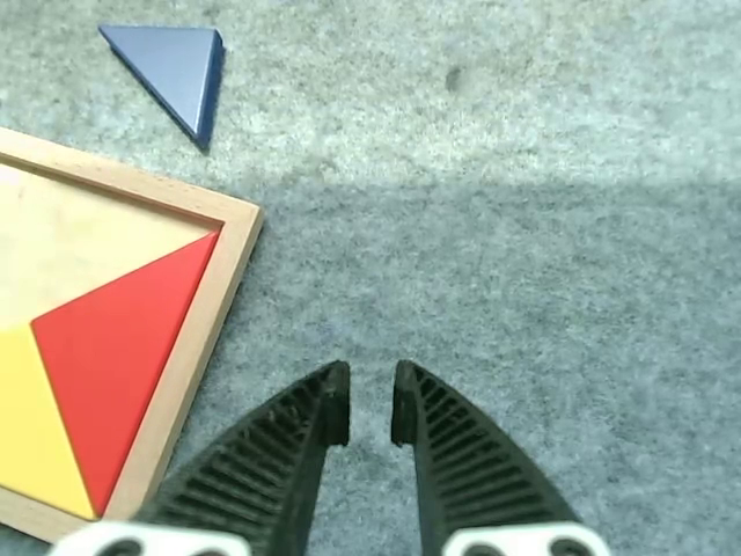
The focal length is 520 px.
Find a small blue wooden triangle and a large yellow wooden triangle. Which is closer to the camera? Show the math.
Small blue wooden triangle: at (176, 63), depth ~ 19.6 cm
Large yellow wooden triangle: at (39, 469), depth ~ 16.0 cm
Compare the depths: 16.0 < 19.6
Answer: large yellow wooden triangle
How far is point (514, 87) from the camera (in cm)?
20.0
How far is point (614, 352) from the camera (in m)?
0.172
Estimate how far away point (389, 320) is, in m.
0.177
